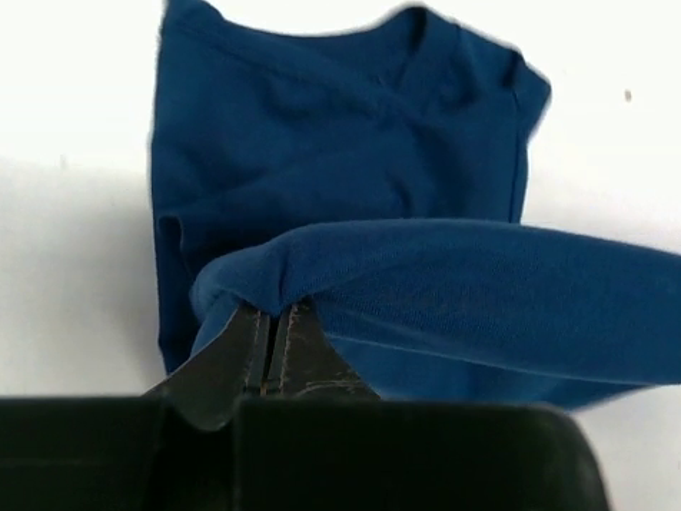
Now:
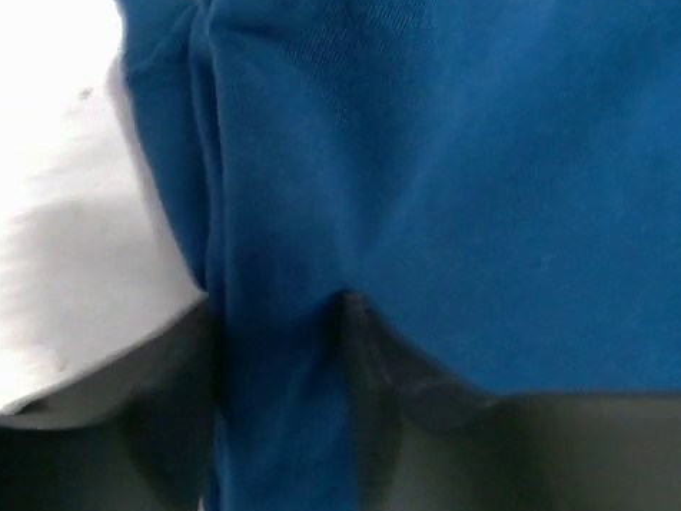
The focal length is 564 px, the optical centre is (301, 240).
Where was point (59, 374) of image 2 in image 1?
[125, 61]
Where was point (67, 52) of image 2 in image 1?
out of view
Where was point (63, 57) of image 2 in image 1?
out of view
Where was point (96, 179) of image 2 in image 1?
out of view
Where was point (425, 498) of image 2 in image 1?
on the gripper
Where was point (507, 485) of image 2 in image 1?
on the gripper
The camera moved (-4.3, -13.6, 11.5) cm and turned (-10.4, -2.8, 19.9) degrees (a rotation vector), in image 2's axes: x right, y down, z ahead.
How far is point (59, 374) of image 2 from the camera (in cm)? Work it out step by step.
Match in image 1: (125, 61)
Lens distortion: small
Corrected for the turn = (125, 61) rotated by (10.4, 2.8, -19.9) degrees = (73, 19)
Shift in y = 19 − 374 = -355 px
Pixels from centre = 19 − 240 = -221 px
Depth = (focal length × move down − pixels from centre × move ahead) ÷ shift = (564 × (-13.6) − (-221) × 11.5) ÷ (-355) = (-7670.4 − (-2541.5)) ÷ (-355) = -5128.9 ÷ (-355) = 14.4 cm
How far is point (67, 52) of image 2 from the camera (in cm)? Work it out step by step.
Match in image 1: out of view, so can't triangulate
Depth by eye ≈ 12.5 cm
